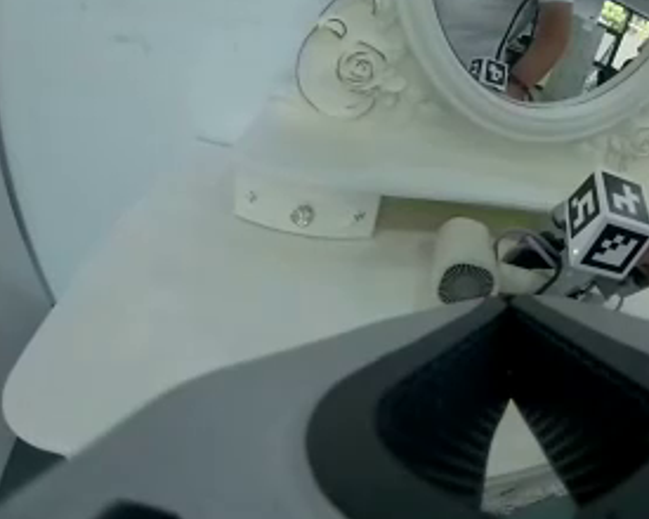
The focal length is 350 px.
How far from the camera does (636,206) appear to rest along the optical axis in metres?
0.239

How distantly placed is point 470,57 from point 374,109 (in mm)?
155

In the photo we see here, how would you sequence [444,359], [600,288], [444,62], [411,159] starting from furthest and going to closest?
[411,159], [444,62], [600,288], [444,359]

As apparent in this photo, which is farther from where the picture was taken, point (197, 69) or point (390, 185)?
point (197, 69)

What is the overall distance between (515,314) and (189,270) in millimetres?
381

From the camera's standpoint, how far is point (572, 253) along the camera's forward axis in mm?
283

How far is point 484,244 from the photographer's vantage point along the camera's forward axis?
399 mm

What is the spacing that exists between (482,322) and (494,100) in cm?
45.5

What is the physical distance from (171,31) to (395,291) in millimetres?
477

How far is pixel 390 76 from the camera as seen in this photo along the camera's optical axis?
0.428 metres

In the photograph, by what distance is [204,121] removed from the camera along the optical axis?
56.1cm

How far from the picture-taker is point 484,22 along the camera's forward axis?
1.237 feet

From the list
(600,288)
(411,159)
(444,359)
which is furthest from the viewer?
(411,159)

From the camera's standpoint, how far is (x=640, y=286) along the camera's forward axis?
0.308m

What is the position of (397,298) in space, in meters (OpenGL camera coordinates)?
(0.081, -0.046, -0.427)

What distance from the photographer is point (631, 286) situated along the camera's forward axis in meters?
0.311

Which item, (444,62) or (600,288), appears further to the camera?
(444,62)

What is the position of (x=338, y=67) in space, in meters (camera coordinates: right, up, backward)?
(0.003, 0.243, -0.434)

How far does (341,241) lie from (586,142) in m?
0.418

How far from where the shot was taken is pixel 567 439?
82mm

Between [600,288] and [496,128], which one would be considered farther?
[496,128]

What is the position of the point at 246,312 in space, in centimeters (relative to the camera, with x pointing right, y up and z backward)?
(-7.7, -5.3, -39.7)

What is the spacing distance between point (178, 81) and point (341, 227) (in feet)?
1.108
